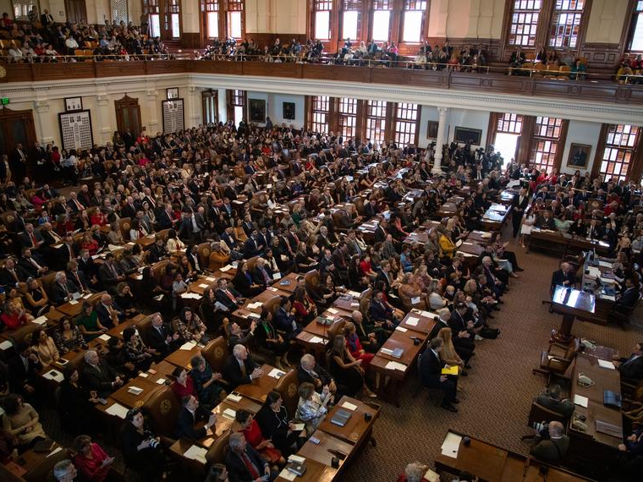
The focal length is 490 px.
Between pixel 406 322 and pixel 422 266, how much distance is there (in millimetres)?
1822

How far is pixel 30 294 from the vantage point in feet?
30.9

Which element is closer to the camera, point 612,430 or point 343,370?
point 612,430

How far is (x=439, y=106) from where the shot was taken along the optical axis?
20097 mm

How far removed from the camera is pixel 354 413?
22.1 feet

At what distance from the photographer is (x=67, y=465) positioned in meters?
5.16

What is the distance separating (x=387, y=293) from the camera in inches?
414

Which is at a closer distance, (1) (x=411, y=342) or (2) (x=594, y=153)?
(1) (x=411, y=342)

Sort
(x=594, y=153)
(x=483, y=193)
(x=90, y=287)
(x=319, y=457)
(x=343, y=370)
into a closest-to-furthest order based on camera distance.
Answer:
(x=319, y=457) < (x=343, y=370) < (x=90, y=287) < (x=483, y=193) < (x=594, y=153)

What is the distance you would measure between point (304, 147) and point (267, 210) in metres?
9.74

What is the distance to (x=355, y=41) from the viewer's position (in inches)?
1013

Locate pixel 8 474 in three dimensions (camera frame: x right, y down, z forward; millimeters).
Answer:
(-1033, 773, 1619)

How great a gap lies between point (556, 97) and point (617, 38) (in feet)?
16.8

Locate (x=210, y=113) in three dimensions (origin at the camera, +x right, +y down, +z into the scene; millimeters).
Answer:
(-6705, -7682, 29414)

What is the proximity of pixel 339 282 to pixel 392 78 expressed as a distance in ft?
41.4

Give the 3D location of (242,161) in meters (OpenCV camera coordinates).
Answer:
(-3.35, -3.39, 20.65)

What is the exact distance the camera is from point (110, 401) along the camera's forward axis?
6881 mm

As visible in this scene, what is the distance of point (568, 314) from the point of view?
31.2 ft

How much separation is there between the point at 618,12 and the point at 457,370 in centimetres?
1890

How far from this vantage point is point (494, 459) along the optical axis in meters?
6.07

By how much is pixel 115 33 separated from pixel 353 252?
19.2 m

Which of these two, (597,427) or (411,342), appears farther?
(411,342)

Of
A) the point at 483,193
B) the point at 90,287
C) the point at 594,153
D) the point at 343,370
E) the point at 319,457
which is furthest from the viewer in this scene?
the point at 594,153
